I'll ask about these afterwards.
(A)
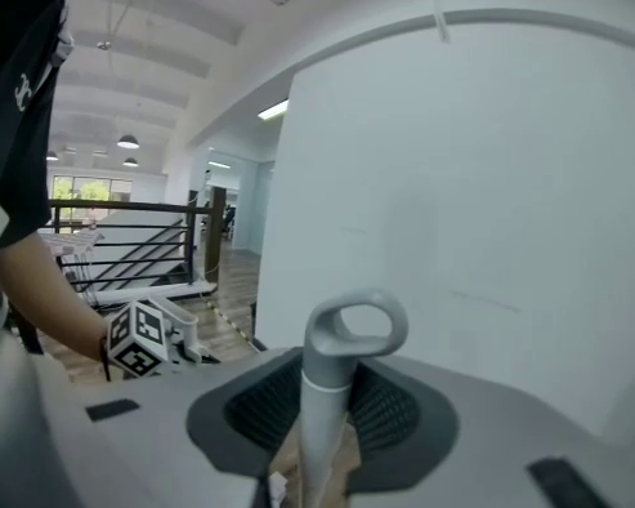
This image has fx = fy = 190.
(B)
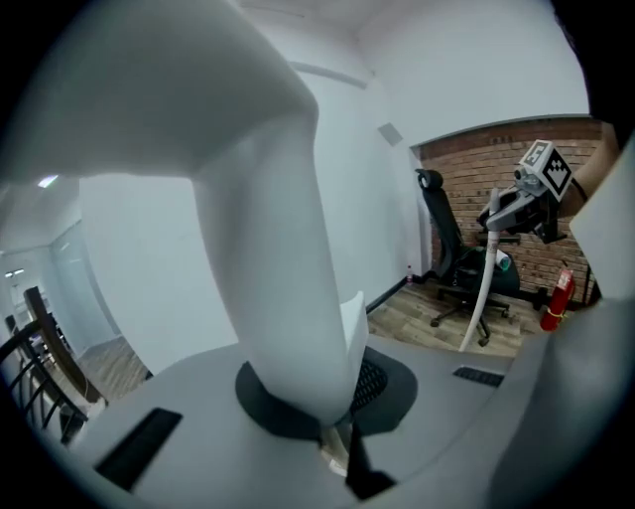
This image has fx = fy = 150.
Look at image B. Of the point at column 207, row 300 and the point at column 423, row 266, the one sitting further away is the point at column 423, row 266.
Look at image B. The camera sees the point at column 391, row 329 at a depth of 102 cm.
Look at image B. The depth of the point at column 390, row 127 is 101 cm.
